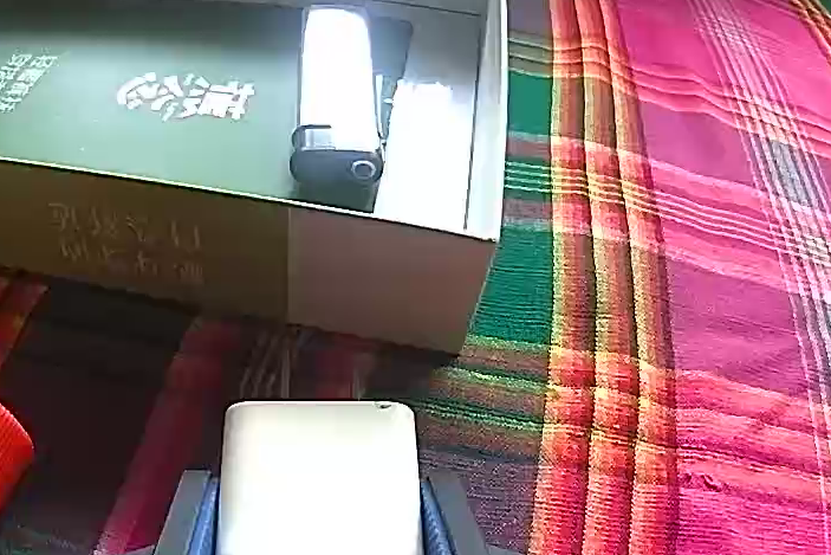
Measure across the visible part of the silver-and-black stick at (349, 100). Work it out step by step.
Physical size ~ 2.1 cm
Endpoints: (299, 100), (378, 100)
Apparent size = 378 - 299 = 79 px
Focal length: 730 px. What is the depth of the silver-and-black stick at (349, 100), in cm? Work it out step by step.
Depth = focal length * physical size / apparent size = 730 * 2.1 / 79 = 19.4 cm
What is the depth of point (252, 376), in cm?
14.7
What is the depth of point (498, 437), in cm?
13.9
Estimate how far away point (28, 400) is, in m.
0.142
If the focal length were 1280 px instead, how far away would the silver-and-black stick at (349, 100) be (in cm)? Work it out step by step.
Depth = focal length * physical size / apparent size = 1280 * 2.1 / 79 = 34.0 cm
